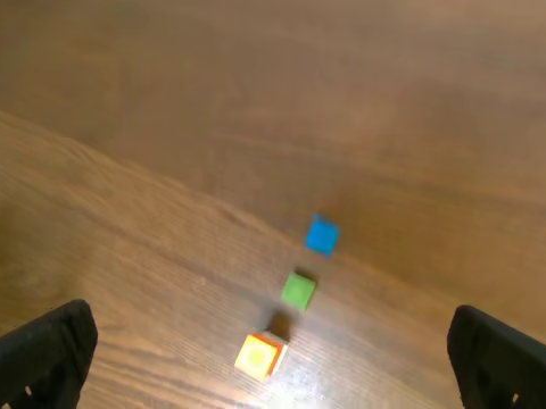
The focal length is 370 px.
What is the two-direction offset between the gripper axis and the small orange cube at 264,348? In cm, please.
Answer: Just 1cm to the left and 16cm down.
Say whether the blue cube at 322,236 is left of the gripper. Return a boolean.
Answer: False
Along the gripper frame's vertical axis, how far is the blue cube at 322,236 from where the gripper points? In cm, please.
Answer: It's 12cm down.
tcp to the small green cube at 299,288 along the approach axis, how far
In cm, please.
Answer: Around 20cm to go.
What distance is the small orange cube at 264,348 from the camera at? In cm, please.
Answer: The depth is 29cm.
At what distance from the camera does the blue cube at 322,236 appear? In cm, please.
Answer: 36cm or so.
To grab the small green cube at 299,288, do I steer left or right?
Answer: For the small green cube at 299,288, it's right.
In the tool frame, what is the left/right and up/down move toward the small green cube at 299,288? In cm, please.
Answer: Shift 2cm to the right and 16cm down.
